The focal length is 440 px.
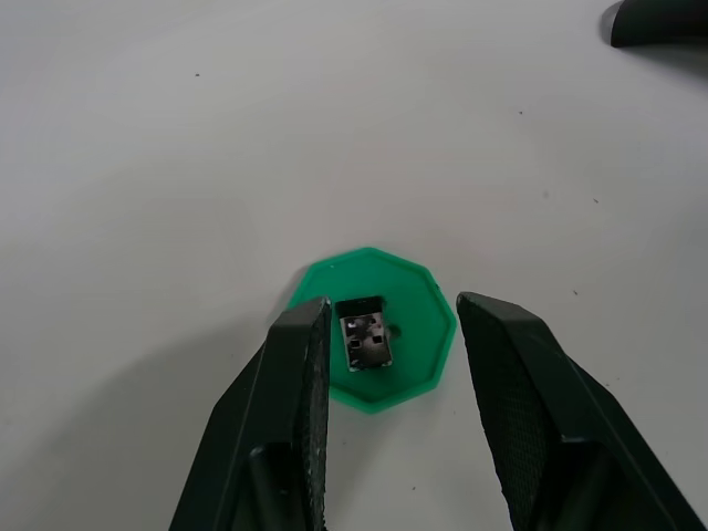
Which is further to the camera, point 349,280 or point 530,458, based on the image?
point 349,280

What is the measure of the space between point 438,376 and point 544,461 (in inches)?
2.19

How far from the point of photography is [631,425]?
0.061 m

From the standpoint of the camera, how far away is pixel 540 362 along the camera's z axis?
0.067 metres

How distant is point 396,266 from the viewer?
0.135 metres

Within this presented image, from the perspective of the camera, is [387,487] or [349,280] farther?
[349,280]

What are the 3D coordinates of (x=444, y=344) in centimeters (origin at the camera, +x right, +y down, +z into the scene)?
(2.5, 2.0, 12.1)

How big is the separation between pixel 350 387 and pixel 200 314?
5.1 centimetres

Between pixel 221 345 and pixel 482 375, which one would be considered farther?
pixel 221 345

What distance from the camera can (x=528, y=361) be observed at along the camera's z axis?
6.7cm

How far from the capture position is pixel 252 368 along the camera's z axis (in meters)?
0.070

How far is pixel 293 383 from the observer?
0.065 metres

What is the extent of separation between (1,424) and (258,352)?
0.299ft

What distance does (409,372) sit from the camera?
11.7cm

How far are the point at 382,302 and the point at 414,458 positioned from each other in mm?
43

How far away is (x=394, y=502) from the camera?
0.095 meters

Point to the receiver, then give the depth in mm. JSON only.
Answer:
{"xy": [365, 337], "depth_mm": 121}

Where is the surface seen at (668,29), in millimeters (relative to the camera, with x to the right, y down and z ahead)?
(151, -118, 206)
